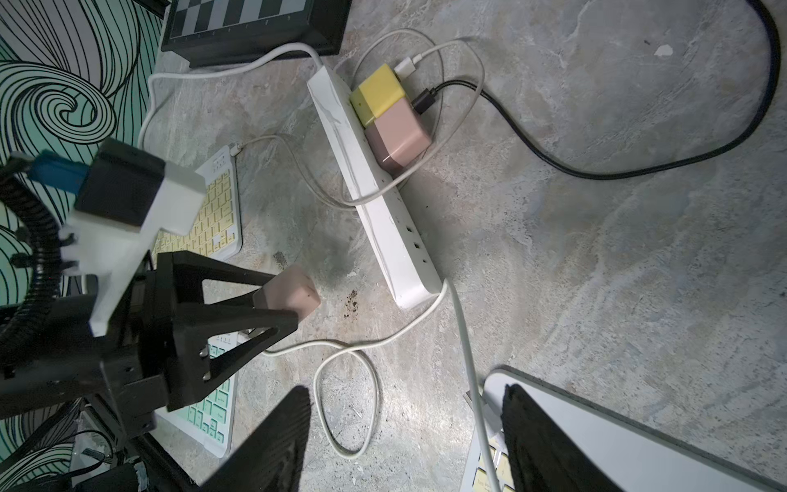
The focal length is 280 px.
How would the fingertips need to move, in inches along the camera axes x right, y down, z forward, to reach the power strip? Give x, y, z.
(-0.2, -2.1, 4.0)
